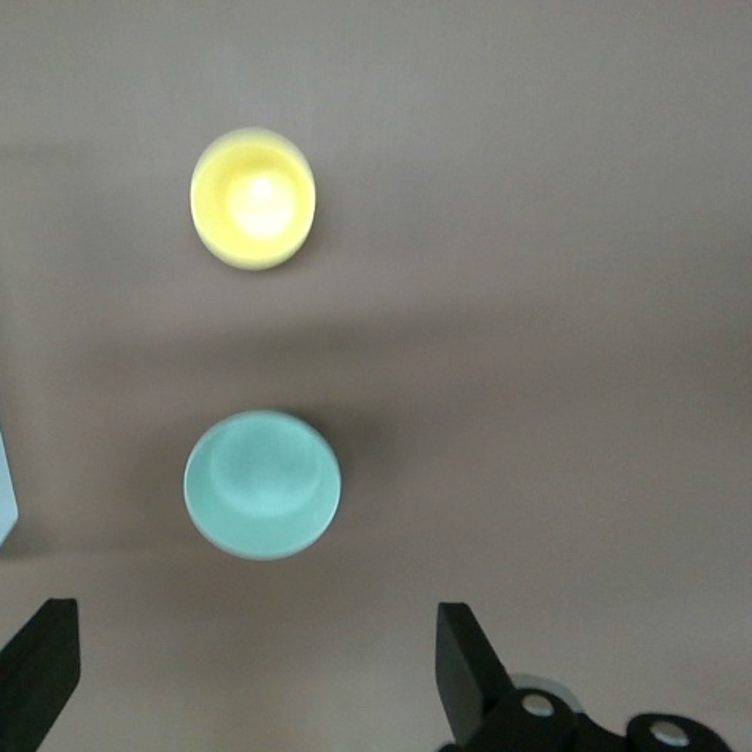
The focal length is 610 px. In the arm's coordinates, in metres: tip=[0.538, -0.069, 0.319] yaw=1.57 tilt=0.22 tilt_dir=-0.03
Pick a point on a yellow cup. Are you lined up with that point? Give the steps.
Yellow cup: pixel (251, 187)
Going straight down, the gripper lands at: (287, 334)
Error right in the image ≈ -0.022 m
Error up in the image ≈ 0.111 m
Image right, in the arm's axes = (cos(yaw), sin(yaw)) = (cos(1.57), sin(1.57)) = (0.001, 1.000)
Image up, in the arm's axes = (-sin(yaw), cos(yaw)) = (-1.000, 0.001)
Move = error right × image right + error up × image up = -0.022 × (0.001, 1.000) + 0.111 × (-1.000, 0.001) = (-0.111, -0.022) m
Goal = tip + move = (0.538, -0.069) + (-0.111, -0.022) = (0.427, -0.091) m
Distance to move = √((-0.111)² + (-0.022)²) = 0.113 m
Lined up (within 0.02 m)? 0.113 ≥ 0.02, so no
